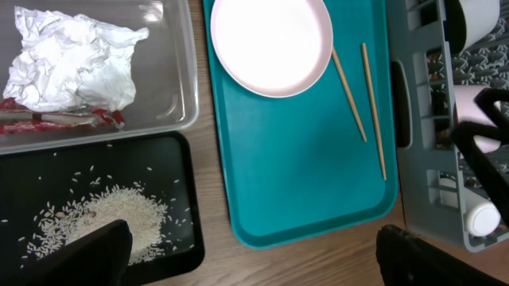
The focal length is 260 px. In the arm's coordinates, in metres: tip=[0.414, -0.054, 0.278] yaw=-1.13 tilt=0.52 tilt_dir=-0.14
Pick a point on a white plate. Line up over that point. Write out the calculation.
White plate: pixel (271, 32)
Where the gripper would land: (194, 161)
Error right in the image ≈ 0.110 m
Error up in the image ≈ 0.191 m
Image right, in the arm's axes = (cos(yaw), sin(yaw)) = (cos(-1.13), sin(-1.13)) = (0.427, -0.904)
Image up, in the arm's axes = (-sin(yaw), cos(yaw)) = (0.904, 0.427)
Move = error right × image right + error up × image up = 0.110 × (0.427, -0.904) + 0.191 × (0.904, 0.427) = (0.220, -0.018) m
Goal = tip + move = (0.414, -0.054) + (0.220, -0.018) = (0.634, -0.072) m
Length of the move = √(0.220² + (-0.018)²) = 0.221 m
Lined up before moving (within 0.02 m)? 0.221 ≥ 0.02, so no
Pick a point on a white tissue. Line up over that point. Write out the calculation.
White tissue: pixel (69, 71)
Where the gripper would land: (194, 161)
Error right in the image ≈ -0.138 m
Error up in the image ≈ 0.105 m
Image right, in the arm's axes = (cos(yaw), sin(yaw)) = (cos(-1.13), sin(-1.13)) = (0.427, -0.904)
Image up, in the arm's axes = (-sin(yaw), cos(yaw)) = (0.904, 0.427)
Move = error right × image right + error up × image up = -0.138 × (0.427, -0.904) + 0.105 × (0.904, 0.427) = (0.036, 0.170) m
Goal = tip + move = (0.414, -0.054) + (0.036, 0.170) = (0.450, 0.116) m
Length of the move = √(0.036² + 0.170²) = 0.174 m
Lined up before moving (within 0.02 m)? 0.174 ≥ 0.02, so no
